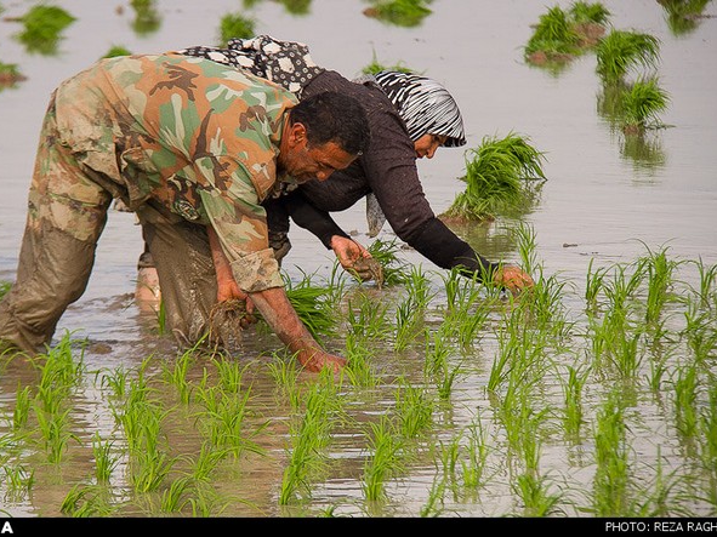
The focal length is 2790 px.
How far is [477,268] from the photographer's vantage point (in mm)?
14181

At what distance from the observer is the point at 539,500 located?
9.49 metres

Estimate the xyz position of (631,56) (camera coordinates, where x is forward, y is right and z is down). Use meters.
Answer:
(30.37, 2.97, -2.31)

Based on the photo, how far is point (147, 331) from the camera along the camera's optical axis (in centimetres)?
1479

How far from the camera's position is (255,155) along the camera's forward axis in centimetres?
1135

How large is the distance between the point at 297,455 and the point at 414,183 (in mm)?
4005

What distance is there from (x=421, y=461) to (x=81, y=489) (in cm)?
141

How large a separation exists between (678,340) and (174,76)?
3210mm

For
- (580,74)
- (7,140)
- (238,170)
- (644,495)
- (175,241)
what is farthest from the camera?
(580,74)

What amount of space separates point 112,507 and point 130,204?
327cm

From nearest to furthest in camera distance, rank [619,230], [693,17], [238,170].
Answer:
1. [238,170]
2. [619,230]
3. [693,17]

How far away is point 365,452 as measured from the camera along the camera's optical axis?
1087 centimetres

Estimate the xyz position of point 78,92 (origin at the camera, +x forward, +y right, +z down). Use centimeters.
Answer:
(1223, -123, -77)

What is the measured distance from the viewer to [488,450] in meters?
10.6

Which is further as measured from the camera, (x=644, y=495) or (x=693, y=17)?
(x=693, y=17)

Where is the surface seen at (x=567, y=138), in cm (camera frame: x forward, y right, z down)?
(2507, 187, -117)

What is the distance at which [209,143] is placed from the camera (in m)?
11.5

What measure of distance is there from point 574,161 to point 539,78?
8803 mm

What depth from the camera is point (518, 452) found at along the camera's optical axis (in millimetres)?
10751

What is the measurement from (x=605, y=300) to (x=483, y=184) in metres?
4.37

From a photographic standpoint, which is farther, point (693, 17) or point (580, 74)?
point (693, 17)

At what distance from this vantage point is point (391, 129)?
13696mm

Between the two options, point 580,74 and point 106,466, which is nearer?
point 106,466
